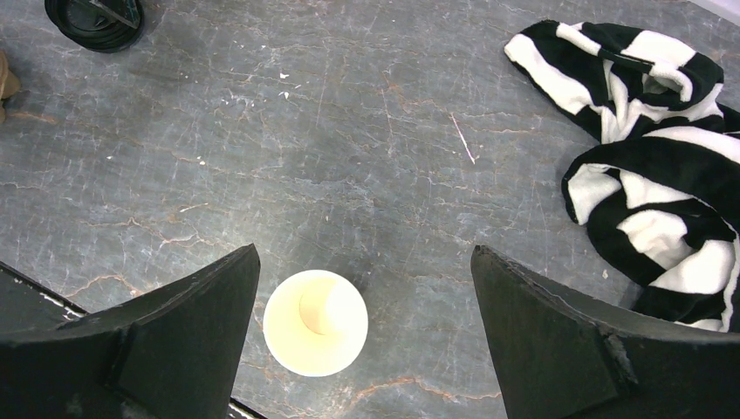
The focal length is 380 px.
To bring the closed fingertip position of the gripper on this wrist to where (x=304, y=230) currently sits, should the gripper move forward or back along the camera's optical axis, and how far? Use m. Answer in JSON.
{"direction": "forward", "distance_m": 0.288}

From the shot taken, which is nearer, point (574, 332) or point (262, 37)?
point (574, 332)

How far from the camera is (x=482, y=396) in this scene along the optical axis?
1.375ft

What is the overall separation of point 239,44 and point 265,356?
1.226ft

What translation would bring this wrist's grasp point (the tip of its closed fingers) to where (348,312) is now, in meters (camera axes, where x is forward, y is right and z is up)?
(0.264, -0.020, -0.094)

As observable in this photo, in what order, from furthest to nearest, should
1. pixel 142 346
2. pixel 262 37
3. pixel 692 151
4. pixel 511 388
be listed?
1. pixel 262 37
2. pixel 692 151
3. pixel 511 388
4. pixel 142 346

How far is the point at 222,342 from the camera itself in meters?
0.112

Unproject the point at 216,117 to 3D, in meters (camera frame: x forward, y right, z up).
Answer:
(0.453, -0.182, 0.112)

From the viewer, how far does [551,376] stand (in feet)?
0.281

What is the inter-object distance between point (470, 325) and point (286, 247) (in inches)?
9.00

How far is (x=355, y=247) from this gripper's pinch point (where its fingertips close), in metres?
0.289

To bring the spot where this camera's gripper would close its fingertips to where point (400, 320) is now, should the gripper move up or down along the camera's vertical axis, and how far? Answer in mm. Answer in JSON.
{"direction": "down", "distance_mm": 108}

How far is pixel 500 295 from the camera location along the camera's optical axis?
0.386 ft

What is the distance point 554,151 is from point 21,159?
0.636m

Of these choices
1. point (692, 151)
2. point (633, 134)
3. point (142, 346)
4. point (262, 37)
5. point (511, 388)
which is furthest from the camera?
point (262, 37)

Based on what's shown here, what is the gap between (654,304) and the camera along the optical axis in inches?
15.76

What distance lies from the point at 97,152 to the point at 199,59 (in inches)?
6.45

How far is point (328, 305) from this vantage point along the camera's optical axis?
416 mm

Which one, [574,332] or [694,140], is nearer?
[574,332]

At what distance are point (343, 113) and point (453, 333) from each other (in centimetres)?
28.7

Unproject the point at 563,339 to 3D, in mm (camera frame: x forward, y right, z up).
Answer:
(80, 42, -27)

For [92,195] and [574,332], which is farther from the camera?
[92,195]

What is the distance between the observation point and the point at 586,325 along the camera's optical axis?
7.3 centimetres

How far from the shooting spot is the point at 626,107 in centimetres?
43.2

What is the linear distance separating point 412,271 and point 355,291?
128mm

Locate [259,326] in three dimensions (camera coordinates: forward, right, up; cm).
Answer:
(42.3, -12.2, -13.1)

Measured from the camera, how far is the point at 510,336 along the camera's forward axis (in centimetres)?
11.0
